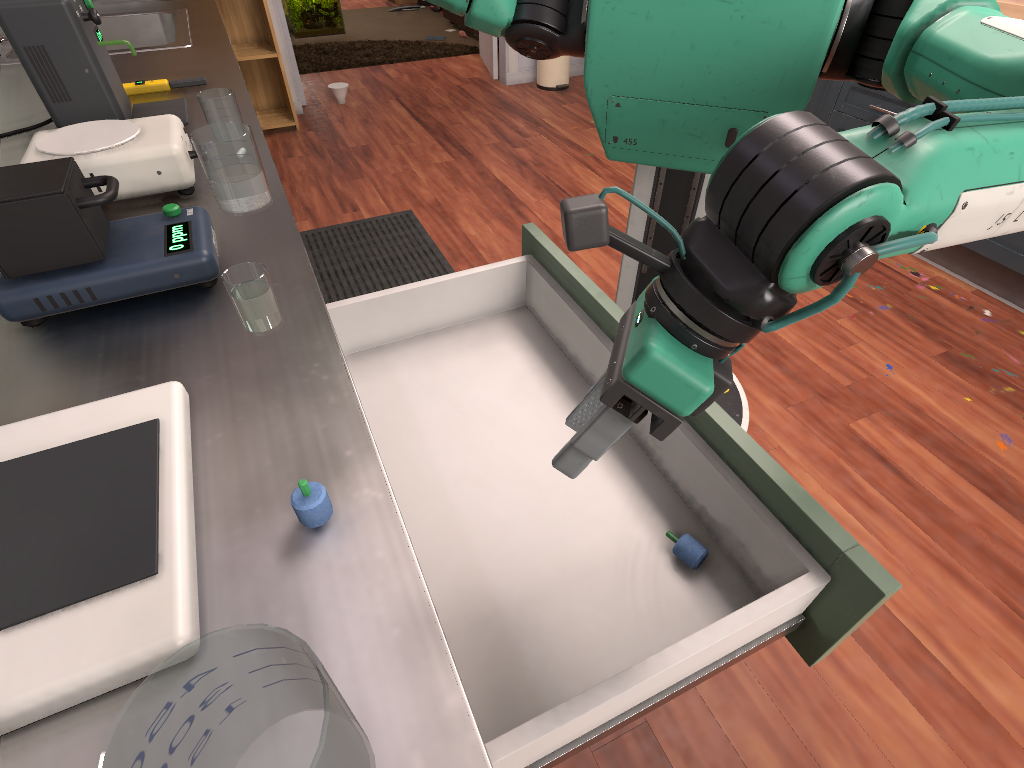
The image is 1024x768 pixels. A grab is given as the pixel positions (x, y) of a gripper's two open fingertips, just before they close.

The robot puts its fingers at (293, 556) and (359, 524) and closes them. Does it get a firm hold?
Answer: No

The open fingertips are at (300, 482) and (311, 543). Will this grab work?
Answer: Yes

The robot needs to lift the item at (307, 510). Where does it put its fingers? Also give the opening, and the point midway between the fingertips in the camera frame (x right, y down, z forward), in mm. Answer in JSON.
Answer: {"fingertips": [[281, 525], [344, 494]], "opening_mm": 45, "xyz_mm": [-139, 88, 382]}

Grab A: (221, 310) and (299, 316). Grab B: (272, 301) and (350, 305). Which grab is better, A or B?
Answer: A

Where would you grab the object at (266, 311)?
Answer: [[229, 322], [290, 305]]

